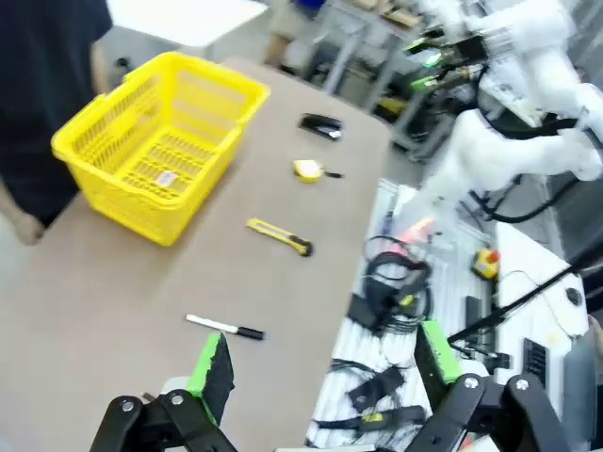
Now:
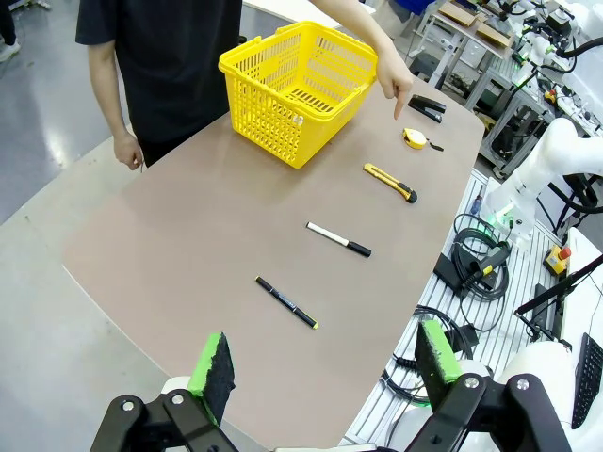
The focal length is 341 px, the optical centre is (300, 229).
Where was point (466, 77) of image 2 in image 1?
[372, 60]
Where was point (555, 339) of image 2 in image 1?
[493, 355]
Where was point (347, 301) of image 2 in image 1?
[245, 396]
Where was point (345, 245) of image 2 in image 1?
[233, 332]
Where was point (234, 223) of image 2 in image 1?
[109, 329]
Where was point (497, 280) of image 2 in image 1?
[420, 305]
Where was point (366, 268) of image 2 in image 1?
[261, 352]
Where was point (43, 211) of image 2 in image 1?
out of view
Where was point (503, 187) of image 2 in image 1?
[417, 199]
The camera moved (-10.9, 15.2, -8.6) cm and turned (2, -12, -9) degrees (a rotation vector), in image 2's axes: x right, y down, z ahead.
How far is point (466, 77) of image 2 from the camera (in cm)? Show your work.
Match in image 1: (372, 60)
Lens distortion: too large to triangulate
Depth ≈ 299.4 cm
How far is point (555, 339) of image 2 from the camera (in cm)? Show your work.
Match in image 1: (493, 355)
Lens distortion: too large to triangulate
Depth ≈ 76.2 cm
